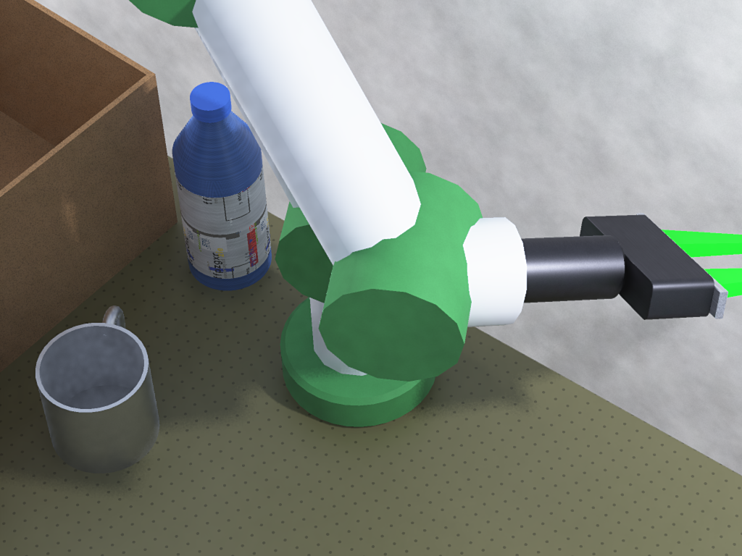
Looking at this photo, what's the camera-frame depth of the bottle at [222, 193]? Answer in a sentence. I'd say 1.57 meters.
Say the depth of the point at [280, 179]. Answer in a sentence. It's 1.41 meters away.
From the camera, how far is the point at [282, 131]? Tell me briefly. About 1.27 meters.
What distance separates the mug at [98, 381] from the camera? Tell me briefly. Around 1.59 meters.
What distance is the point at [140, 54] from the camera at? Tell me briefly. Somewhere near 2.08 meters.
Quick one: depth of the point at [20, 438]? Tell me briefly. Somewhere near 1.57 meters.
